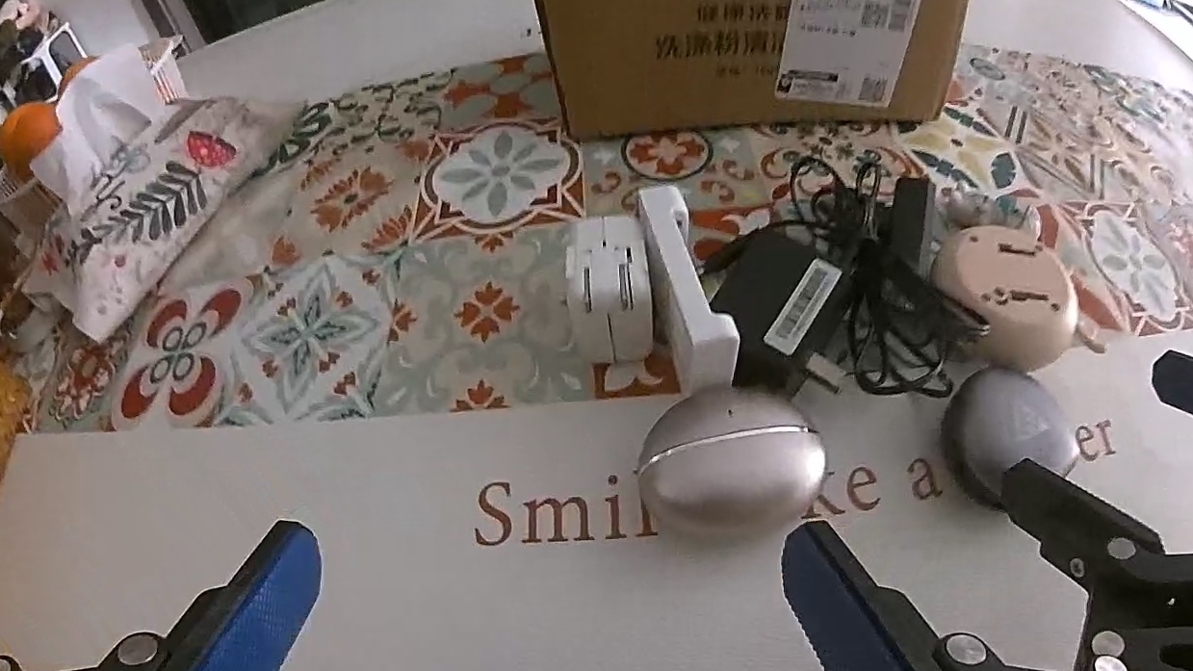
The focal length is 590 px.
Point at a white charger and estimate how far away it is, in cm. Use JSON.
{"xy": [611, 291], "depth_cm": 20.0}
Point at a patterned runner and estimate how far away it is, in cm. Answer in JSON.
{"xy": [364, 285], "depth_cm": 28.7}
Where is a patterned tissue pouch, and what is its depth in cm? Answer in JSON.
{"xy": [142, 199], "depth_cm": 30.1}
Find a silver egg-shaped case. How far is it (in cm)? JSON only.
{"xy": [737, 468], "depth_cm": 17.6}
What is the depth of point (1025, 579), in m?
0.154
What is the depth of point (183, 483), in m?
0.241
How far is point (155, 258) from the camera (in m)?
0.306
